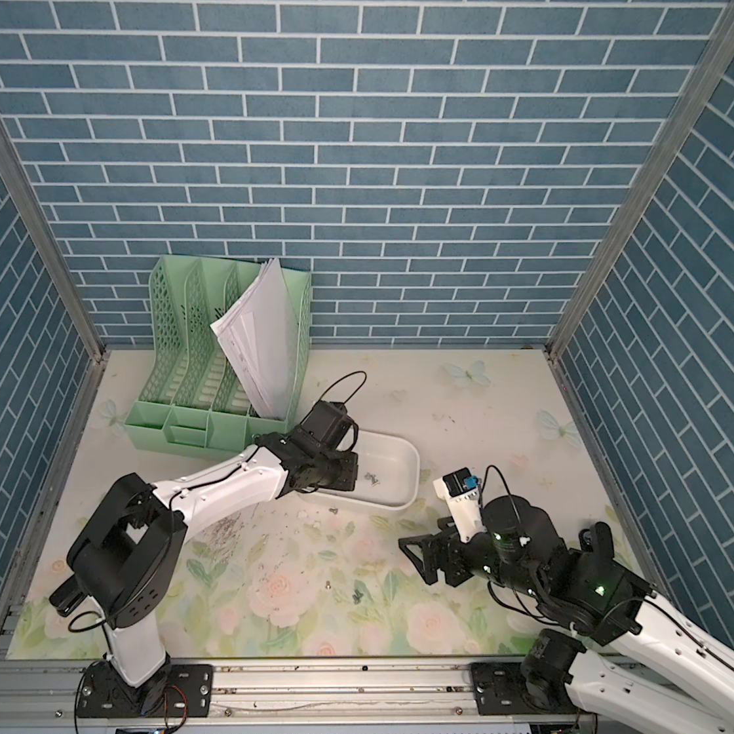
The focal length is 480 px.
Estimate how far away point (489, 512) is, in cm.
57.3
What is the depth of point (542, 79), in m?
0.80
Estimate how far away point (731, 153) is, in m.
0.76
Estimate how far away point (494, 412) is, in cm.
111.3
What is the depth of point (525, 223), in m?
1.01
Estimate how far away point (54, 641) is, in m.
0.80
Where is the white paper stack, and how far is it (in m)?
(261, 334), 0.931 m
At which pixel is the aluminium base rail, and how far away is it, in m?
(270, 717), 0.733 m
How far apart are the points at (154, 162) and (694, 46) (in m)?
0.92
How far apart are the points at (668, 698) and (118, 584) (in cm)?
63.8
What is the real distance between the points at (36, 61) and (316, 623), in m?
1.03
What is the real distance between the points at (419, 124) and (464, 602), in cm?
84.2
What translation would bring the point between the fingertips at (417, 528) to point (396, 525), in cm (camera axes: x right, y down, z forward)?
0.3, 4.9, 19.2
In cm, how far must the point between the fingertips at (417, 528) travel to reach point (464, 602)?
21.4
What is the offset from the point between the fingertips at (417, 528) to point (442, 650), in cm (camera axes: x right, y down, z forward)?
5.3, 21.3, 4.8
